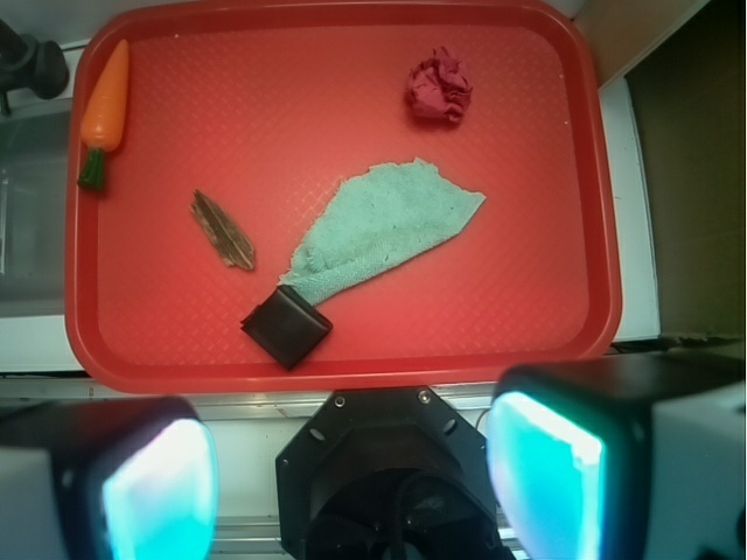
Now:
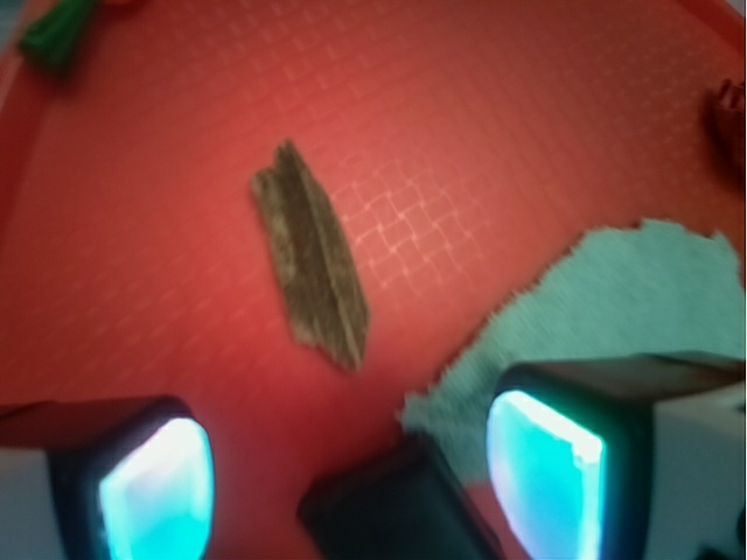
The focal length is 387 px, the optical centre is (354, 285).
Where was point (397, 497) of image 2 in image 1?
[272, 307]
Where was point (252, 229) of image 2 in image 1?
[197, 227]
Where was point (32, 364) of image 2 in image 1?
[123, 310]
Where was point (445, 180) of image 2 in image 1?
[271, 181]
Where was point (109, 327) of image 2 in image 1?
[151, 284]
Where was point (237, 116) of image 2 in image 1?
[177, 183]
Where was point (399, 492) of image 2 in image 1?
[272, 305]
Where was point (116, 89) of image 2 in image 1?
[125, 188]
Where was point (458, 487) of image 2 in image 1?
[301, 301]
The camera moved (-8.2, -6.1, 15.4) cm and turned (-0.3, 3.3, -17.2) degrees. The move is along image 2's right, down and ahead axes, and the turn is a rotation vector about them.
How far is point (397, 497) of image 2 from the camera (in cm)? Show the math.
Match in image 1: (272, 307)
Lens distortion: small
Without the rotation = (272, 307) rotated by (0.3, -3.3, 17.2) degrees = (246, 276)
Shift in y = 276 - 497 = -221 px
Pixels from centre = 276 - 285 = -9 px
Depth = (focal length · move down - pixels from centre · move ahead) / shift = (387 · (-6.1) - (-9) · 15.4) / (-221) = (-2360.7 - (-138.6)) / (-221) = -2222.1 / (-221) = 10.1 cm
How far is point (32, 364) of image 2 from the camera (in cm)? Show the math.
Match in image 1: (123, 310)
Lens distortion: too large to triangulate
Depth ≈ 11.2 cm
